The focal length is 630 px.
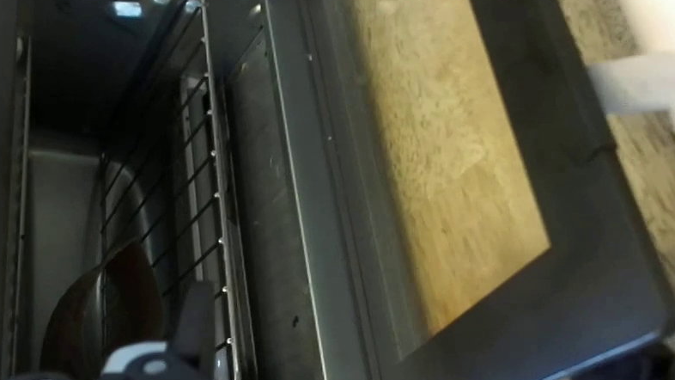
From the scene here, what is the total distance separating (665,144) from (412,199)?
118 mm

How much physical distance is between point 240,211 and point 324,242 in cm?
12.0

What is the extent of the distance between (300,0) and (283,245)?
0.148 metres

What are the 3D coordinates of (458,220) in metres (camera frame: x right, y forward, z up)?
(0.053, 0.290, -0.014)

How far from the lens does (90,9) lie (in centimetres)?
37.9

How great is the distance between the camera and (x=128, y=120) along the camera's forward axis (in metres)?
0.475

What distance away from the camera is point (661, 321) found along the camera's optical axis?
132 mm

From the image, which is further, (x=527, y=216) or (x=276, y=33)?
(x=276, y=33)

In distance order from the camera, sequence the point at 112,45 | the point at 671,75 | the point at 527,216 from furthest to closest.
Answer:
the point at 112,45 → the point at 527,216 → the point at 671,75

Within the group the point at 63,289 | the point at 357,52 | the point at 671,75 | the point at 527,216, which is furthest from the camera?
the point at 63,289

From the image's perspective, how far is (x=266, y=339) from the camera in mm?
366

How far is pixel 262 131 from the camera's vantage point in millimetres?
414

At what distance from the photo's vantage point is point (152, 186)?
47.2cm

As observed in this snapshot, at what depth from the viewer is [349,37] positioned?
1.213 ft

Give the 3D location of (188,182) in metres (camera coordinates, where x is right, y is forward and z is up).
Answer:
(-0.099, 0.408, 0.005)

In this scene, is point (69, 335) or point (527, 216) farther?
point (69, 335)

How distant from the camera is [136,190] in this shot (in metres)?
0.490

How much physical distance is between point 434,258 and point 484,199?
0.126ft

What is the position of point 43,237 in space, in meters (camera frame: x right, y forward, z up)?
(-0.222, 0.453, -0.036)

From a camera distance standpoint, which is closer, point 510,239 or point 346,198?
point 510,239

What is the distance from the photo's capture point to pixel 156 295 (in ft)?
1.116

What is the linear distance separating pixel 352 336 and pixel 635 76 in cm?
16.3

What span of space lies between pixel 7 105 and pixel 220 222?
0.359 feet
